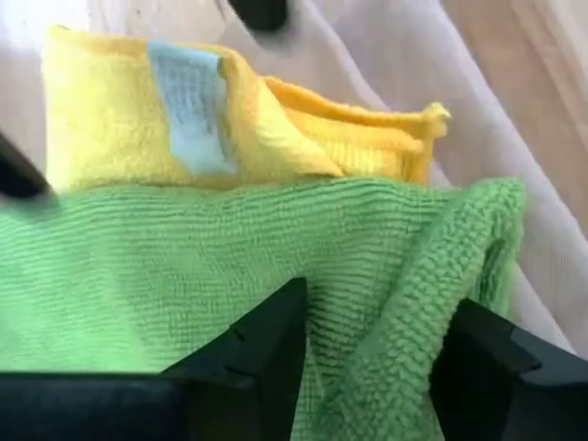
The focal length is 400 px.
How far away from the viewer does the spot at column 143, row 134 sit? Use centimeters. Approximately 13.5 centimeters.
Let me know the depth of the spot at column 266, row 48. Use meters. Approximately 0.158 meters.
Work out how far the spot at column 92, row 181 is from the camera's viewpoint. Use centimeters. Approximately 14.4 centimeters.
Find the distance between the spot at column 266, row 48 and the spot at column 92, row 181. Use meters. Approximately 0.081 meters.
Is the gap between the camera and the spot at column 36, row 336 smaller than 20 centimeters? Yes.
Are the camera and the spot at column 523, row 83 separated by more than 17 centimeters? No.
